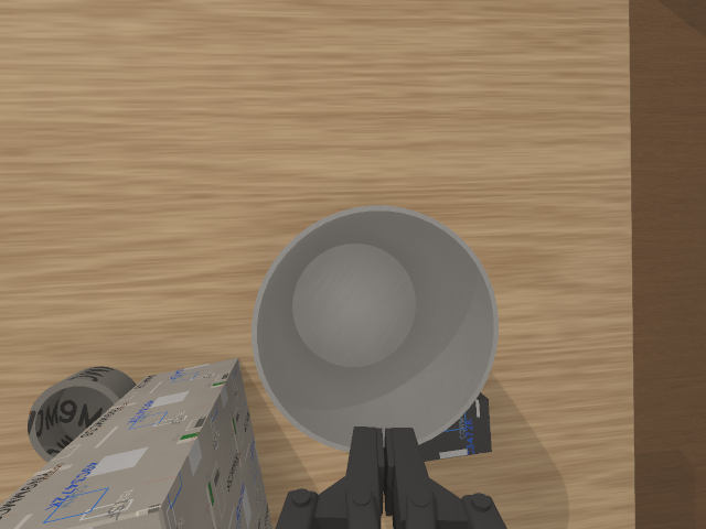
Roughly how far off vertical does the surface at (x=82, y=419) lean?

approx. 90°

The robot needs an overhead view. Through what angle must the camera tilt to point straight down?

approx. 8°

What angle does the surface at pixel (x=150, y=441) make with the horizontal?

approx. 90°

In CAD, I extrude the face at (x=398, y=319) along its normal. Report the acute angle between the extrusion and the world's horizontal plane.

approx. 90°

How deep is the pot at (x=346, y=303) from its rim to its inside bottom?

approx. 8.1cm

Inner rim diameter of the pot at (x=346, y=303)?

approx. 10.5cm

